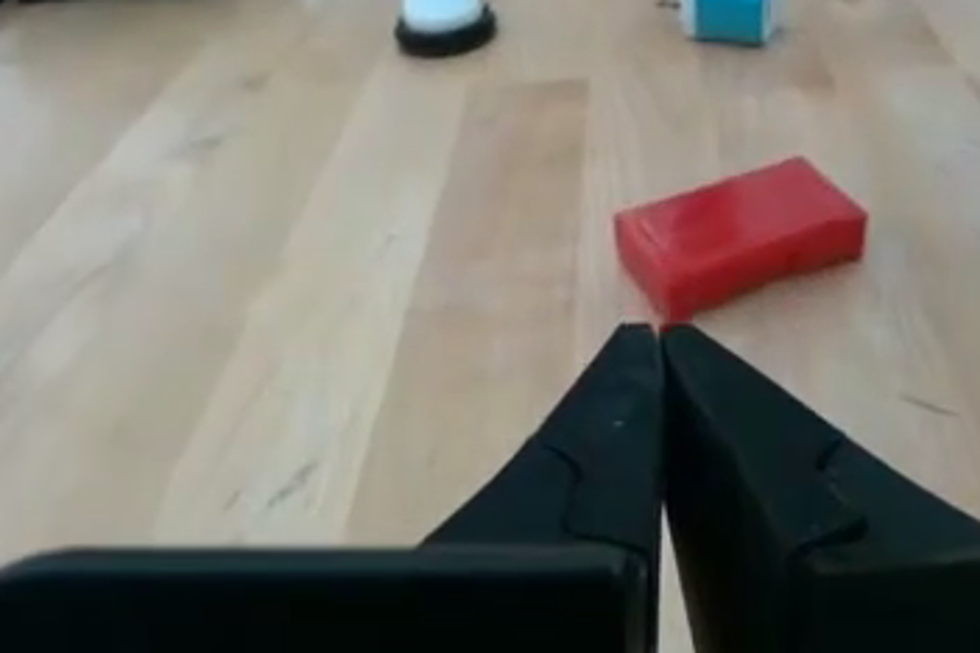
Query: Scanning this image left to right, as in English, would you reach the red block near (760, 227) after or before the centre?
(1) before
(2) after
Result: 2
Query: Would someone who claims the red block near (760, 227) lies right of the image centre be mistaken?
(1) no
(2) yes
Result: 1
